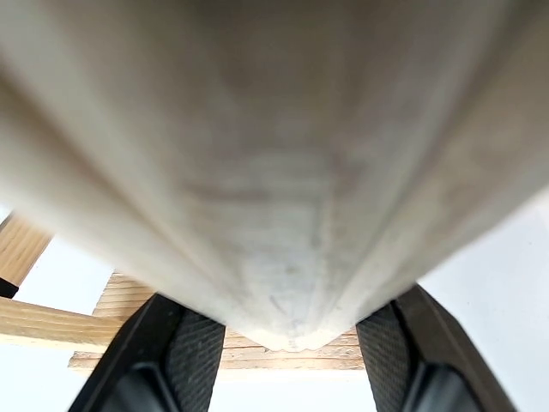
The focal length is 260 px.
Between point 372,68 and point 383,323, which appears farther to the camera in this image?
point 383,323

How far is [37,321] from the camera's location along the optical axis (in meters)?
0.12

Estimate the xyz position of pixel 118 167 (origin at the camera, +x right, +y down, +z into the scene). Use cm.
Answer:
(-2.8, -0.9, 4.4)

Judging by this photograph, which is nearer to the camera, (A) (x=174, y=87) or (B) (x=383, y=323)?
(A) (x=174, y=87)

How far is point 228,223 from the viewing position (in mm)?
50

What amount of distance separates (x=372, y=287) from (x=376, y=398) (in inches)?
1.36

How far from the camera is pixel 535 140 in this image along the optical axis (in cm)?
4.3

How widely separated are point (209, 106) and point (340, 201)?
0.087ft

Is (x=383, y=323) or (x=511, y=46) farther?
(x=383, y=323)

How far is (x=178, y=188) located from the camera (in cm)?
4.6

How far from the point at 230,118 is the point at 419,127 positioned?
0.03 m

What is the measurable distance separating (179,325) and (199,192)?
0.04 metres

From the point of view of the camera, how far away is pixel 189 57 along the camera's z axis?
0.04 metres

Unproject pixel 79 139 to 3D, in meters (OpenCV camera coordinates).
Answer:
(-0.032, -0.013, 0.041)

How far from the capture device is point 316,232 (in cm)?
5.1

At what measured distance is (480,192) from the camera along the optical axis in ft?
0.16

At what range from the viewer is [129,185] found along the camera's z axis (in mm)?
46

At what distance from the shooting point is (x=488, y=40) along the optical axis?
0.121ft

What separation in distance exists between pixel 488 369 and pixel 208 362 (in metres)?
0.07

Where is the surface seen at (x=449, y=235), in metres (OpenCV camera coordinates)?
(0.035, 0.003, 0.055)

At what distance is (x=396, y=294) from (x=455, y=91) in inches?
1.80
